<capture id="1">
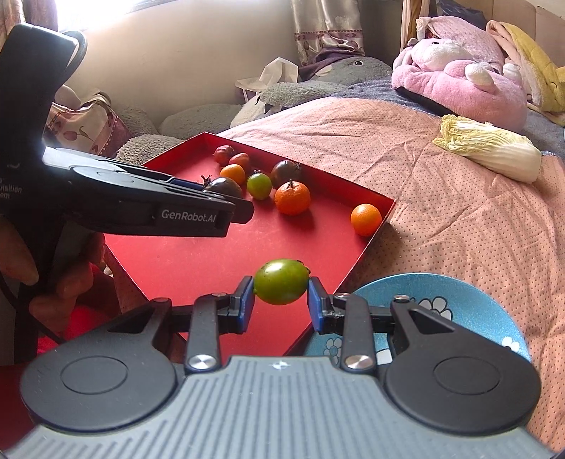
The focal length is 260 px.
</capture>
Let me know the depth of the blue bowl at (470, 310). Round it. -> approximately 19cm
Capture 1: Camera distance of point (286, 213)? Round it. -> approximately 30cm
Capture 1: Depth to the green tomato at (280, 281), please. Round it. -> approximately 13cm
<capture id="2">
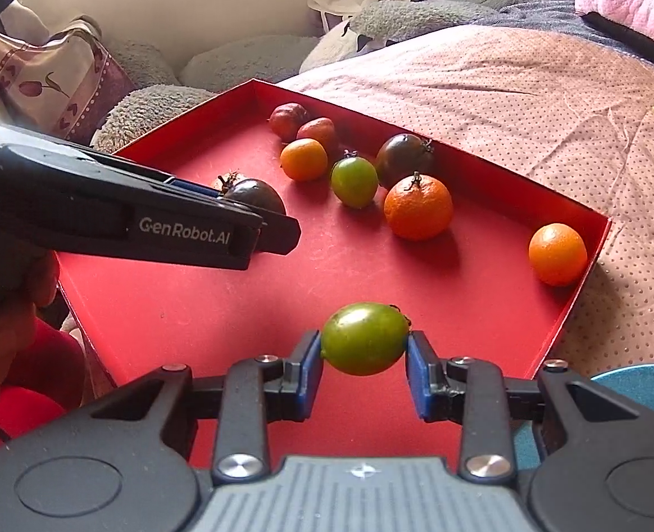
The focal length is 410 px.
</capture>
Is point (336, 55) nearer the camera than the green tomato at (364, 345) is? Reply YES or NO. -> NO
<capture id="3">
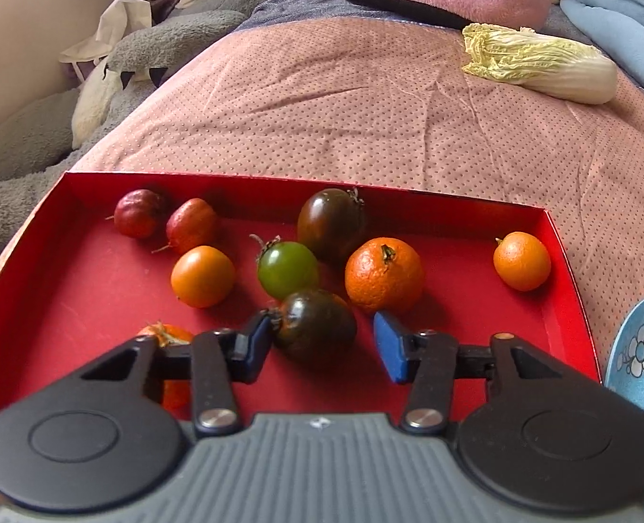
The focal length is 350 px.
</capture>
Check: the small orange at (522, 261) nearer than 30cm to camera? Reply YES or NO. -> YES
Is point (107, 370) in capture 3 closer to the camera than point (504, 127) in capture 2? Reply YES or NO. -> YES
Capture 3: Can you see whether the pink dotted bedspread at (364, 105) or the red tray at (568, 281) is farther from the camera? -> the pink dotted bedspread
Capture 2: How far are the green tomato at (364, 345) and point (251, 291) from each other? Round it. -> approximately 13cm
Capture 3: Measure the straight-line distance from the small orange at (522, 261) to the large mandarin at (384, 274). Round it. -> approximately 8cm
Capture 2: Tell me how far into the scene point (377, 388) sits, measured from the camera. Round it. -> approximately 19cm
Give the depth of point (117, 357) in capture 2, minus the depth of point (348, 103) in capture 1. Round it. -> -31cm
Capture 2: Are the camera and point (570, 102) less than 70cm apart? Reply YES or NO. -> YES
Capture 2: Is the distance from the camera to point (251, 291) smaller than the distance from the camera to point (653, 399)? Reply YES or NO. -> NO
